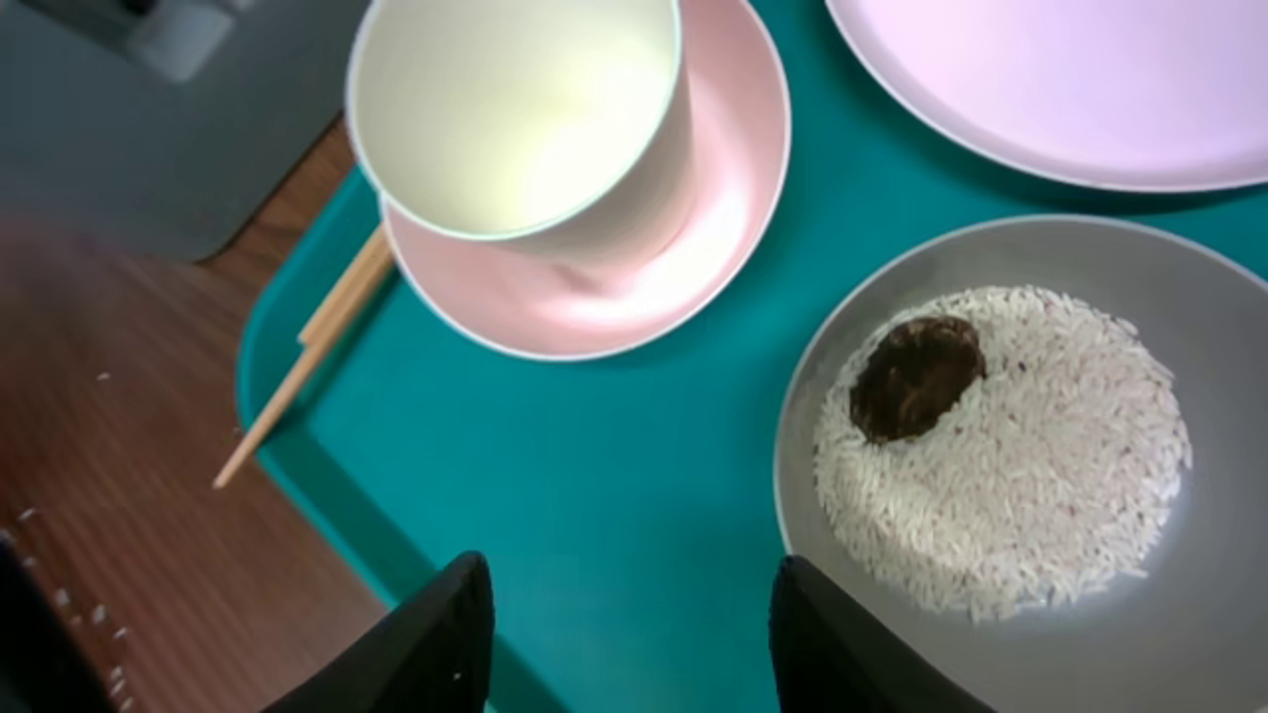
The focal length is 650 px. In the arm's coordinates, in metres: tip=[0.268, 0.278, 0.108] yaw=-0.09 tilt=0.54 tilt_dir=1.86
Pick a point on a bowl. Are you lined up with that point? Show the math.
Bowl: at (1156, 646)
Where the gripper would land: (707, 489)
Offset right in the picture ≈ 0.109 m
Offset up in the picture ≈ -0.030 m
Picture right, in the arm's axes = (cos(yaw), sin(yaw)) = (cos(-0.09), sin(-0.09)) = (0.996, -0.090)
Picture up, in the arm's axes = (-sin(yaw), cos(yaw)) = (0.090, 0.996)
Move = offset right × picture right + offset up × picture up = 0.109 × (0.996, -0.090) + (-0.030) × (0.090, 0.996) = (0.106, -0.040) m
Target = tip + move = (0.268, 0.278) + (0.106, -0.040) = (0.374, 0.238) m
Length of the move = √(0.106² + (-0.040)²) = 0.113 m
Lined up (within 0.02 m)? 0.113 ≥ 0.02, so no
